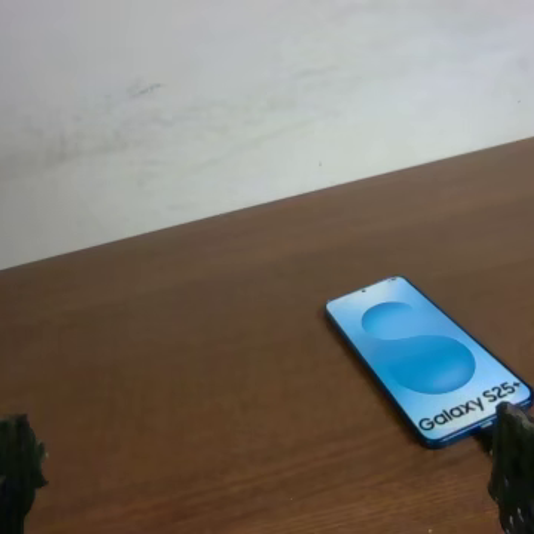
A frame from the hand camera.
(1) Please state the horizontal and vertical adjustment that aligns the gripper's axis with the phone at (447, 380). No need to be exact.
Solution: Right by 11 centimetres and down by 13 centimetres
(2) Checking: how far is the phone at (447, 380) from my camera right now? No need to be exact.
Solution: 31 centimetres
